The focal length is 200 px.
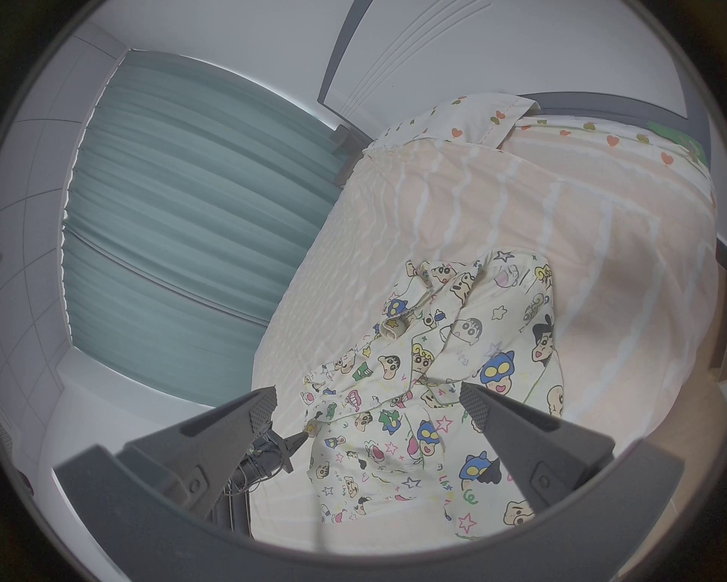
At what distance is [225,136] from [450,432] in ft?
6.070

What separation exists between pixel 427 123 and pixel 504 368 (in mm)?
563

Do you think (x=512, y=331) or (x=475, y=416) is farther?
(x=512, y=331)

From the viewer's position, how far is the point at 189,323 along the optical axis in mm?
1423

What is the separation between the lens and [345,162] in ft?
4.563

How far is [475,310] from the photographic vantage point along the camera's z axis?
9.89 inches

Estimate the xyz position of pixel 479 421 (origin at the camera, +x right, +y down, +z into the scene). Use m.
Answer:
(0.052, 0.058, 0.070)

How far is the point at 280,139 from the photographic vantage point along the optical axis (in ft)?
3.765

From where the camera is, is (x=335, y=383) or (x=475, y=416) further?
(x=335, y=383)

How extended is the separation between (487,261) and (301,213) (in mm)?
1476

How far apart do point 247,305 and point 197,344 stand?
712 millimetres

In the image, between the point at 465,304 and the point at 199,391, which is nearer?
the point at 465,304

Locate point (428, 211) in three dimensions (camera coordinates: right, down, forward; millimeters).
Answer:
(127, -154, 354)

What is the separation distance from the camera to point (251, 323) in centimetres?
167.3

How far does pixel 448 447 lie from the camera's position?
0.200 metres

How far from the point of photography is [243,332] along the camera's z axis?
1.680 meters

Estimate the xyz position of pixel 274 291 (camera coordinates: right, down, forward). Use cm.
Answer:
(-78.5, 0.3, 165.1)

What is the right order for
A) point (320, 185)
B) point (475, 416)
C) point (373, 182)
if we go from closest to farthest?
1. point (475, 416)
2. point (373, 182)
3. point (320, 185)

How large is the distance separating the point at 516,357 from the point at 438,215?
10.67 inches

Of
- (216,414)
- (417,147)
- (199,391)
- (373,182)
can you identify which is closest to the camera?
(216,414)

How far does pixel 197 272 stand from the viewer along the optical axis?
51.50 inches

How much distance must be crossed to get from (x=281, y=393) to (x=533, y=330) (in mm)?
898

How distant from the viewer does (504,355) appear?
0.183m
